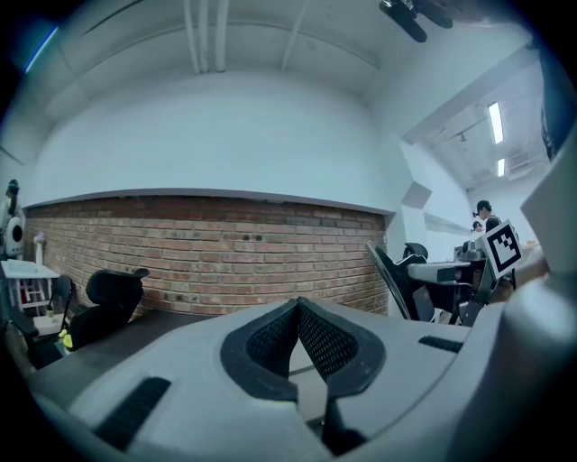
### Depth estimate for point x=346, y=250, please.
Roughly 90.5 cm.

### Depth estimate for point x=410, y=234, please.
Roughly 88.8 cm.

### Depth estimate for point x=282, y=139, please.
Roughly 76.1 cm.

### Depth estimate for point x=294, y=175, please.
Roughly 73.6 cm.

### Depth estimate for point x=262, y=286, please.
Roughly 71.7 cm.

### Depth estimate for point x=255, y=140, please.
Roughly 70.8 cm.

